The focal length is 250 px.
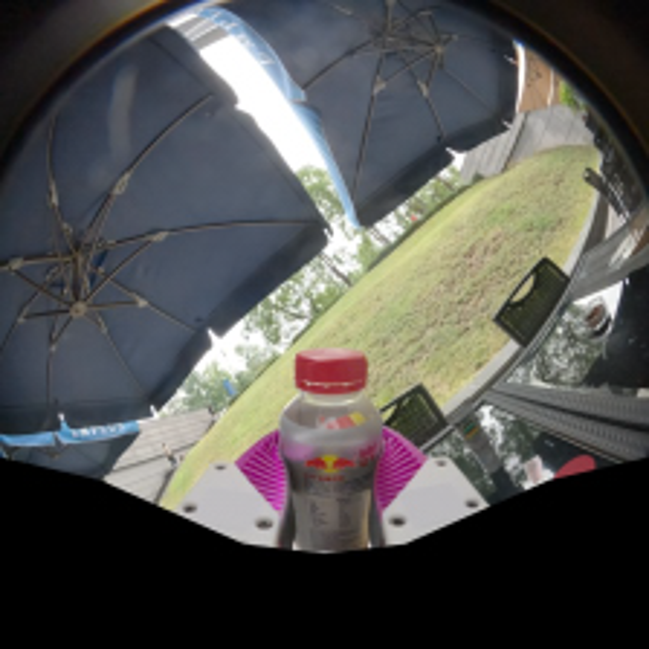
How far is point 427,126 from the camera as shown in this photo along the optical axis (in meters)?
1.433

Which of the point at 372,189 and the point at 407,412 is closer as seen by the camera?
the point at 407,412

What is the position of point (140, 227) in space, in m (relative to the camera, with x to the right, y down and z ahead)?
(-1.053, -0.551, 1.073)

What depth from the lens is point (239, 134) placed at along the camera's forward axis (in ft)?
3.134

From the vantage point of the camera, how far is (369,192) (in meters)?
1.789

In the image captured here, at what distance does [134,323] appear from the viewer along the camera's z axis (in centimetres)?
152.9

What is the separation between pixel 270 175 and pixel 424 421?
149.9 centimetres

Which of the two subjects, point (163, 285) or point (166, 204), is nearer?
point (166, 204)

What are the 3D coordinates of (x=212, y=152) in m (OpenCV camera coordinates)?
(-0.571, -0.876, 0.970)

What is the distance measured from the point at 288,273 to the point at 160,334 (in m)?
1.181

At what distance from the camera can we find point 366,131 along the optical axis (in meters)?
1.308

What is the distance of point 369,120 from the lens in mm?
1229

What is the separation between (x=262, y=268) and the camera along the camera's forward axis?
1.900 metres

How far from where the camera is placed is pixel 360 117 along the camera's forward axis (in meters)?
1.194

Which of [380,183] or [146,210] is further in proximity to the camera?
[380,183]

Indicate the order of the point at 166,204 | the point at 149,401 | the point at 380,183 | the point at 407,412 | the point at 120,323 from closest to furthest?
1. the point at 407,412
2. the point at 166,204
3. the point at 120,323
4. the point at 380,183
5. the point at 149,401

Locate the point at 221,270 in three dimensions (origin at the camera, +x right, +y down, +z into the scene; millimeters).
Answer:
(-754, -388, 1720)

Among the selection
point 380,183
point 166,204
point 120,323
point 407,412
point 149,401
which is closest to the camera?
point 407,412

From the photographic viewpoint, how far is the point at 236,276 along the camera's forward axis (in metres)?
1.831

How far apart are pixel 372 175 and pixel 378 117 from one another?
0.497 meters

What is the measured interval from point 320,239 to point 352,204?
432mm

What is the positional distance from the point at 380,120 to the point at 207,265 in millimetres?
1583

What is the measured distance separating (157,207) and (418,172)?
1.931 m
